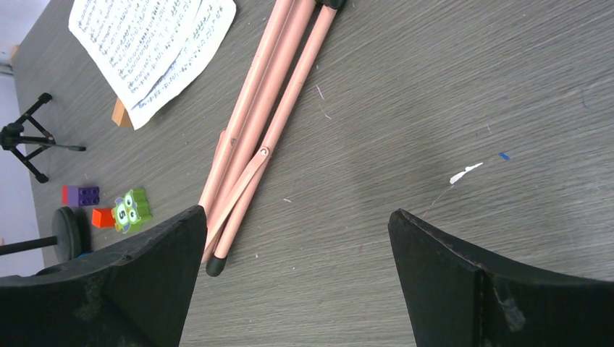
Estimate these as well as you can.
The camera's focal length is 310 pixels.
**How far away does the spot at (22, 76) sit from the point where this was shot (centimetres)? Format: JSON**
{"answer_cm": 69.4}

**Check: the spot at (284, 196) nearer than 80 cm to camera? Format: JSON**
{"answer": true}

**What distance is the spot at (66, 254) from the camera at (centimetres)? Format: JSON**
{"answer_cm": 56.0}

**Depth estimate for the spot at (93, 160), please. Answer in centimetres. Format: JSON**
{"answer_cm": 53.6}

